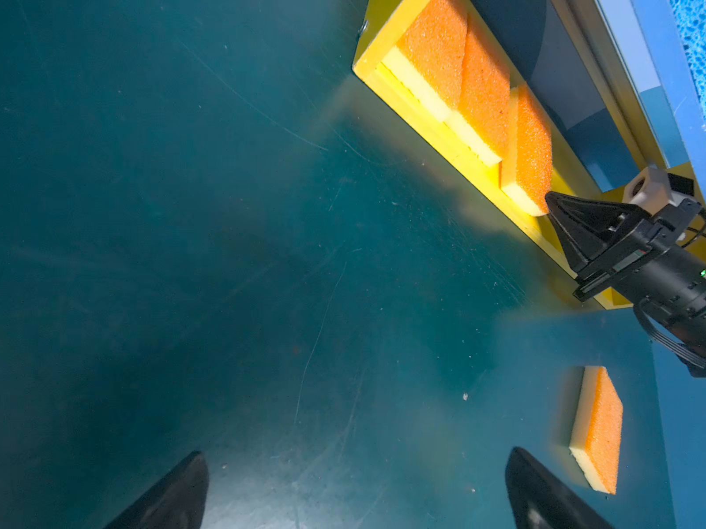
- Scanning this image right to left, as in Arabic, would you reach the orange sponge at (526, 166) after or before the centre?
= before
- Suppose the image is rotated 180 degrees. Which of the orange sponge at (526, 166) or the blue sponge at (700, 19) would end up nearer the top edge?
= the orange sponge
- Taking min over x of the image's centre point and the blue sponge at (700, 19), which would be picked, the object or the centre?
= the centre
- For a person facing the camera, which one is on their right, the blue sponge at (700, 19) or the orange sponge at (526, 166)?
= the orange sponge
